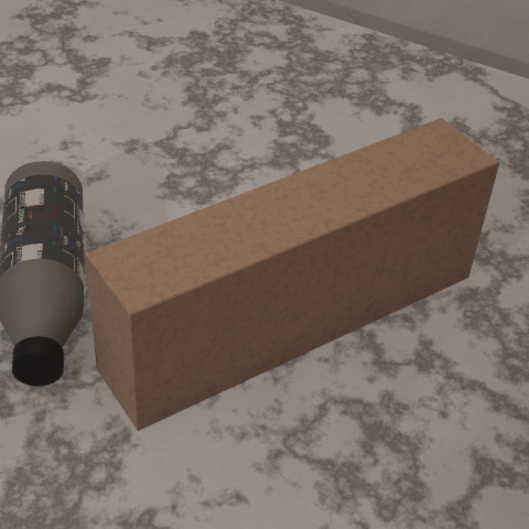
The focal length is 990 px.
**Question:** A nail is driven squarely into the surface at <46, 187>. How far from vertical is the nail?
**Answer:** 11°.

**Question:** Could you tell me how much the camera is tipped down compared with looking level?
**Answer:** 44°.

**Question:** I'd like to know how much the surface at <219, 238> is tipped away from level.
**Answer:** 0°.

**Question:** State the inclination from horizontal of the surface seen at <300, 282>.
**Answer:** 90°.

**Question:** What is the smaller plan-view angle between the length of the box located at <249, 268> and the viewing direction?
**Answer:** 54°.

